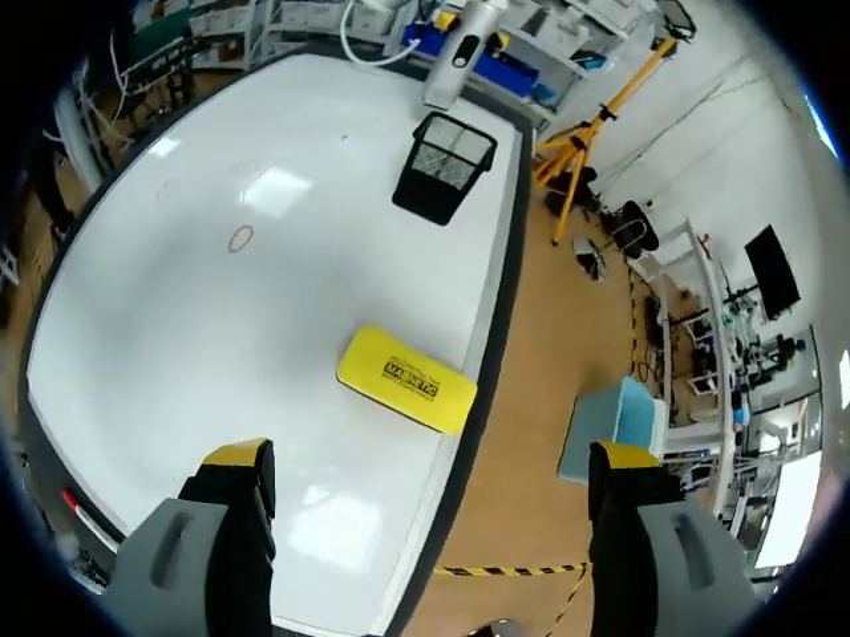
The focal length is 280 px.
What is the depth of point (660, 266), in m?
2.21
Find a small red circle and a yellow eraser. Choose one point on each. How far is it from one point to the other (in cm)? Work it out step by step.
Small red circle: at (243, 235), depth ≈ 22.4 cm
Yellow eraser: at (379, 368), depth ≈ 20.6 cm
Gap in the image plane ≈ 19.2 cm
Depth gap = 22.4 - 20.6 = 1.8 cm
Total distance = √(gap in the image plane² + depth gap²) = √(19.2² + 1.8²) = 19.3 cm
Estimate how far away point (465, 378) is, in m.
0.23
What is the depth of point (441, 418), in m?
0.21
